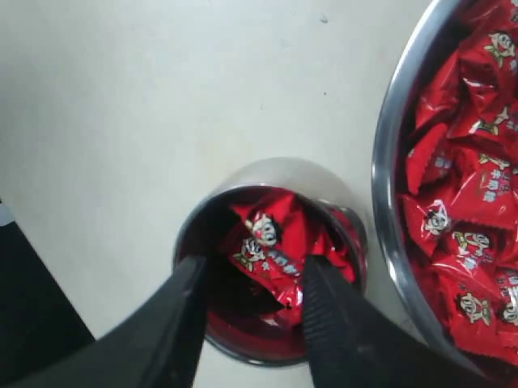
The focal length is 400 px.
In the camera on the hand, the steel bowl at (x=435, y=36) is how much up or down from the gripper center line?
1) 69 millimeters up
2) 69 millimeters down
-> 1
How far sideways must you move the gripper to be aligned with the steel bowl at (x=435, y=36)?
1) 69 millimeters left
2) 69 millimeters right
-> 2
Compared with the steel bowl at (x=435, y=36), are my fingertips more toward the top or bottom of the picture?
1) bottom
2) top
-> 1
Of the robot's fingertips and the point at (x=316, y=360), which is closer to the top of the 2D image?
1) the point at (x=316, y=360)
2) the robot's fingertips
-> 2
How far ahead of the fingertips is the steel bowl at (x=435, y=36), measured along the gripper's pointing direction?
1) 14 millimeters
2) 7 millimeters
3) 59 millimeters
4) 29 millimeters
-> 3
